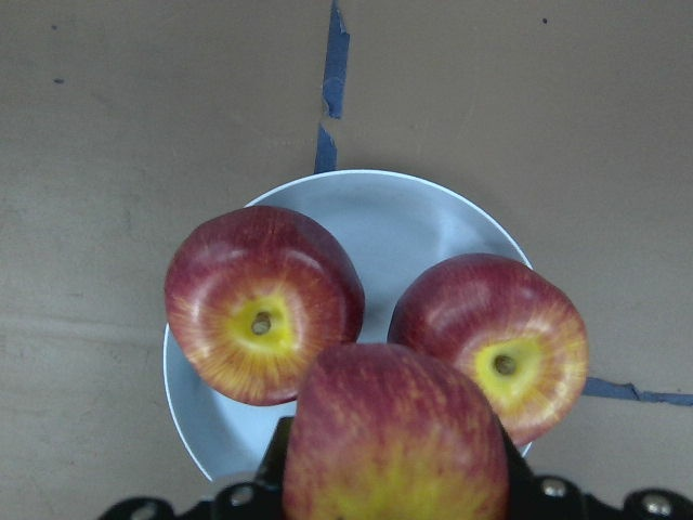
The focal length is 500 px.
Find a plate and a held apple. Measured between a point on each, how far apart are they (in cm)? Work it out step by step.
Plate: at (402, 211), depth ≈ 23.5 cm
Held apple: at (395, 454), depth ≈ 10.6 cm
Offset in the image plane ≈ 6.5 cm
Depth offset = 23.5 − 10.6 = 12.9 cm
Total distance = √(offset in the image plane² + depth offset²) = √(6.5² + 12.9²) = 14.4 cm
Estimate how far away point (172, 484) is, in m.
0.264
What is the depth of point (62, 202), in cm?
24.1
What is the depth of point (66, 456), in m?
0.260
